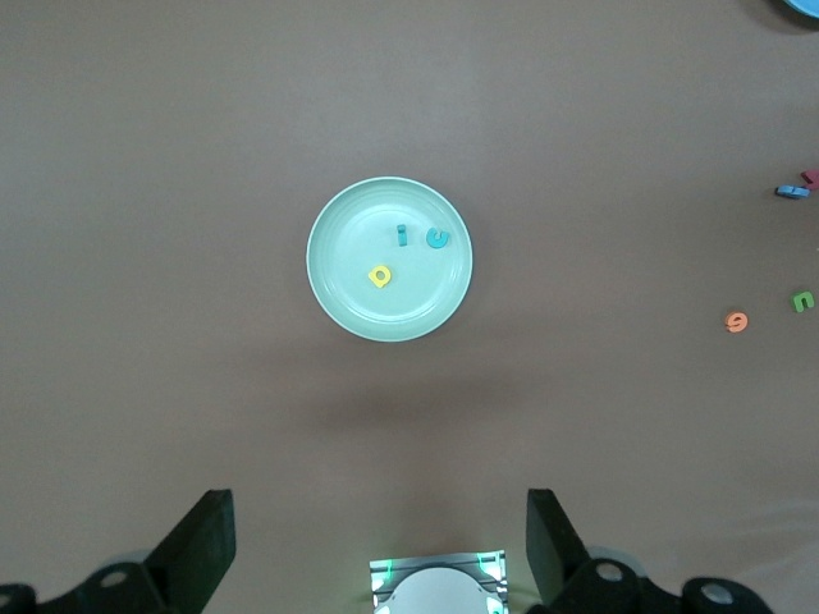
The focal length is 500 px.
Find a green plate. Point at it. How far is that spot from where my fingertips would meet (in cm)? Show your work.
Where the fingertips would meet: at (382, 499), depth ≈ 16.4 cm
Green plate: at (356, 239), depth ≈ 60.6 cm
Ahead = object depth - fingertip depth = 60.6 - 16.4 = 44.2 cm
Right of the fingertips ≈ -5.9 cm
Down from the fingertips ≈ -15.1 cm
Total distance = √(ahead² + right² + down²) = √(44.2² + (-5.9)² + (-15.1)²) = 47.1 cm
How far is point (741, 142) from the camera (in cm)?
59.7
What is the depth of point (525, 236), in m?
0.61
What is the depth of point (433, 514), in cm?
69.5
